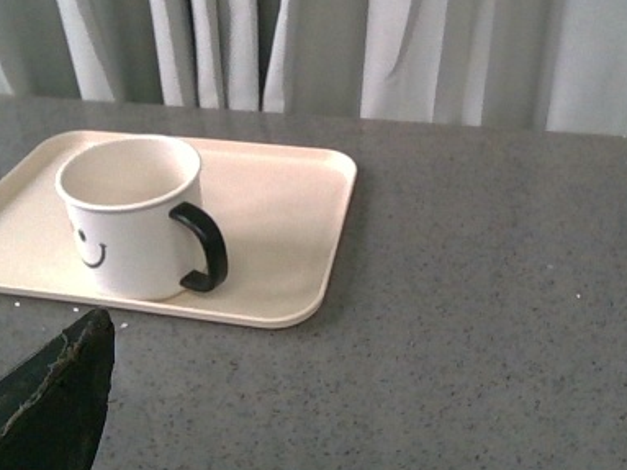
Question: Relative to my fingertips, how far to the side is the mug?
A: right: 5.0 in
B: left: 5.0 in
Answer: B

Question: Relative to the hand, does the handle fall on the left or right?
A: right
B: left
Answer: B

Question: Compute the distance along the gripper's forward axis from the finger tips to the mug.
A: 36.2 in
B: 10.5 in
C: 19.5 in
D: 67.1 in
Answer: B

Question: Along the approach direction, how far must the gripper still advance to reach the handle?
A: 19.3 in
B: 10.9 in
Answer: B

